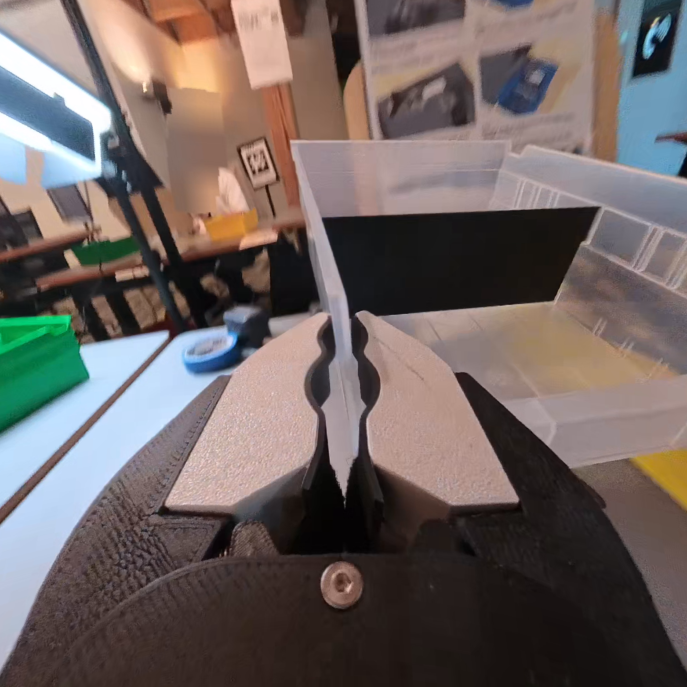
Prompt: What's the camera depth reading for the black divider @ column 448, row 257?
A: 46 cm
B: 24 cm
Response: B

Prompt: Tell me the distance from the viewpoint to the spot at pixel column 387, row 398.
A: 19 cm
B: 9 cm
C: 13 cm
Response: B

Prompt: Which sits in front relative to the camera, the spot at pixel column 588, row 303 or the spot at pixel column 29, row 105?
A: the spot at pixel column 29, row 105
B: the spot at pixel column 588, row 303
Response: B

Prompt: Which of the spot at pixel column 241, row 278 and the spot at pixel column 208, row 238 is the camera farther from?
A: the spot at pixel column 241, row 278
B: the spot at pixel column 208, row 238
Response: A

Prompt: Using depth, how far is the black divider @ column 448, row 257 from the spot at pixel column 387, row 398?
A: 10 cm
B: 31 cm
C: 18 cm
D: 55 cm
Response: C

Prompt: the depth at the spot at pixel column 632, row 157?
A: 422 cm
B: 787 cm
Response: A

Prompt: Can you tell how far the spot at pixel column 78, row 307 is from the camera?
A: 33 cm
B: 62 cm
C: 116 cm
D: 215 cm
Response: D

Prompt: What's the as-the-crow-flies distance from the spot at pixel column 588, row 303 to the spot at pixel column 241, row 278?
A: 235 cm
B: 445 cm
Response: A

